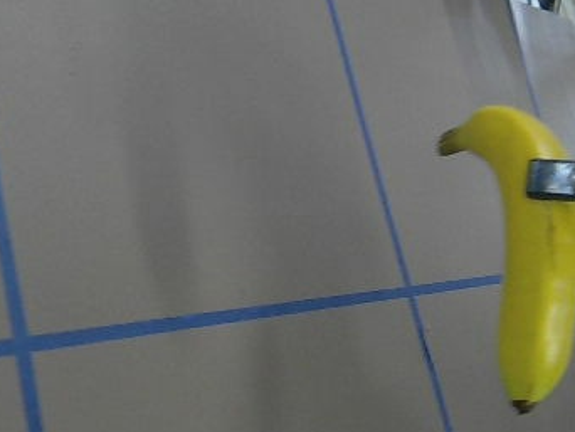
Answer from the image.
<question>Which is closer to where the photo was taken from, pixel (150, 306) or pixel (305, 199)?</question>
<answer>Should be pixel (150, 306).</answer>
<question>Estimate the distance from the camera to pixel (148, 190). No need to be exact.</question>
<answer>About 542 mm.</answer>
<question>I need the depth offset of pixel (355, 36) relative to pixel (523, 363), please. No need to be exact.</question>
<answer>Pixel (355, 36) sits 278 mm further back.</answer>
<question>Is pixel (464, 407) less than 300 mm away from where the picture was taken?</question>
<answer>Nope.</answer>
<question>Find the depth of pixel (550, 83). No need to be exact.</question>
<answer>1046 mm from the camera.</answer>
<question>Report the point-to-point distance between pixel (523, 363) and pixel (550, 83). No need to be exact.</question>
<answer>Straight line: 640 mm.</answer>
